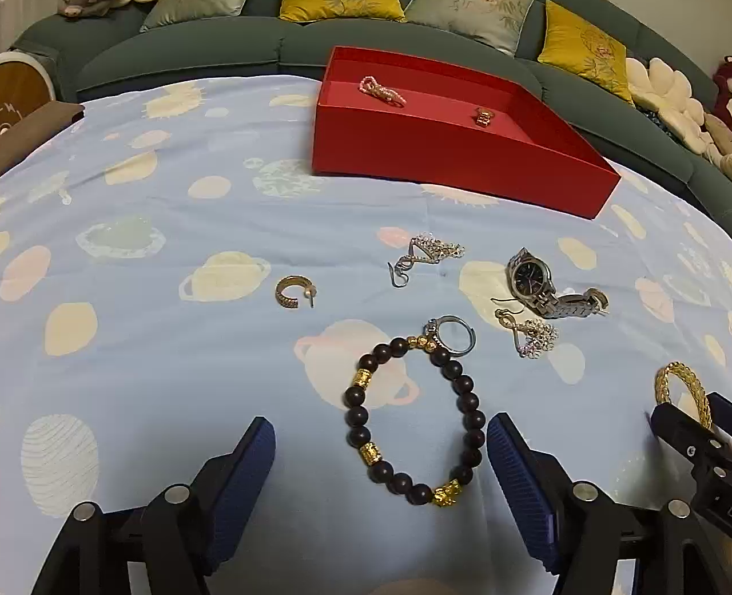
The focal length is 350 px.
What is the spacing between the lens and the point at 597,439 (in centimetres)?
13.2

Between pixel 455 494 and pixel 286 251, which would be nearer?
pixel 455 494

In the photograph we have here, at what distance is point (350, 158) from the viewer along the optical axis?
22.2 cm

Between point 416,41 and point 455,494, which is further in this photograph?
point 416,41

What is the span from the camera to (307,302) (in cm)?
16.1

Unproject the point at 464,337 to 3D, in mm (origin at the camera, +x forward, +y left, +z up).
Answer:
(161, -46, -18)

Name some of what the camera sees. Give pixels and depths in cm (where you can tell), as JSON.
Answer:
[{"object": "red tray", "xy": [454, 165], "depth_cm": 22.7}, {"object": "silver ring", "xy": [451, 333]}, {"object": "silver watch", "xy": [538, 285], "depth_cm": 17.5}, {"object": "gold ring", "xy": [484, 116]}, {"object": "gold hoop earring", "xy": [291, 292]}, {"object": "dark bead bracelet", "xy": [412, 419]}]

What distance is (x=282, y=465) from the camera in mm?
113

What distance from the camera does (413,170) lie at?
23.1 cm

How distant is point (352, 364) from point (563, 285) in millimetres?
143

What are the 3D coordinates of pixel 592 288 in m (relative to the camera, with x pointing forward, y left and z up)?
(0.196, -0.146, 0.009)

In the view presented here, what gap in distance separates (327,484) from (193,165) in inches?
9.17

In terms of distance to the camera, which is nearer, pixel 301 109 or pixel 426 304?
pixel 426 304

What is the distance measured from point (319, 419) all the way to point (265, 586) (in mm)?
66

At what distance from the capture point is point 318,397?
0.132 meters

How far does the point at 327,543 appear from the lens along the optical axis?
0.320ft

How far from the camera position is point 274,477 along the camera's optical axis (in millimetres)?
110

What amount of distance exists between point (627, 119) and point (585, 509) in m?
1.241
